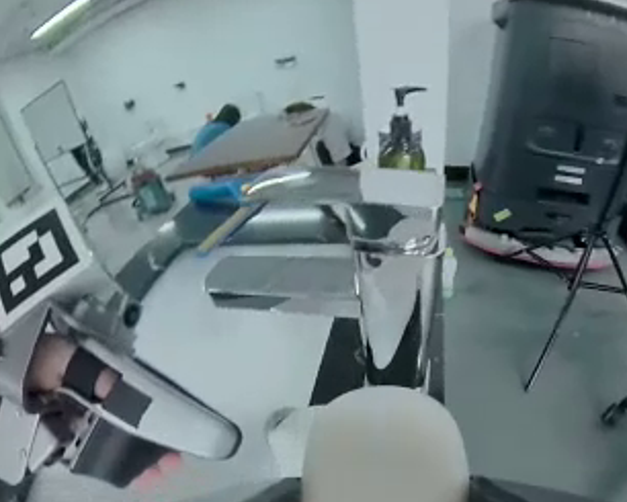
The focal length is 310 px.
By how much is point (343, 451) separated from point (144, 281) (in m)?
0.46

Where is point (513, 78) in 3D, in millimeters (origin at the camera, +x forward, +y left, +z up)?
(885, -624, 622)

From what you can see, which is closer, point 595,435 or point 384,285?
point 384,285

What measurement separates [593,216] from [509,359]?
673 millimetres

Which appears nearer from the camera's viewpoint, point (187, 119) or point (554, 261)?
point (554, 261)

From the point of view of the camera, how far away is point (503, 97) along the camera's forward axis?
3.107 feet

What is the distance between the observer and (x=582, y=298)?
0.88m

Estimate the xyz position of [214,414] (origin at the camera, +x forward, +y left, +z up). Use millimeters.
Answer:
(157, 59, -88)

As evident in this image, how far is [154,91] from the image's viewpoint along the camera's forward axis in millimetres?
4311

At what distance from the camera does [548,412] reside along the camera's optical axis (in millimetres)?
592

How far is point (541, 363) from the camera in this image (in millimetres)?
659

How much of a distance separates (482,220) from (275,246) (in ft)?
3.23

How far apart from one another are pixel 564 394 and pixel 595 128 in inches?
34.97

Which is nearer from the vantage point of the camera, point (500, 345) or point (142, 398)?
point (142, 398)

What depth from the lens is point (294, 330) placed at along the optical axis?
33.4cm

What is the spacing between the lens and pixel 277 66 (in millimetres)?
3851

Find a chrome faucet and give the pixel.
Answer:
[343,242]

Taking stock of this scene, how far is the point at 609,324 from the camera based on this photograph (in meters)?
0.76
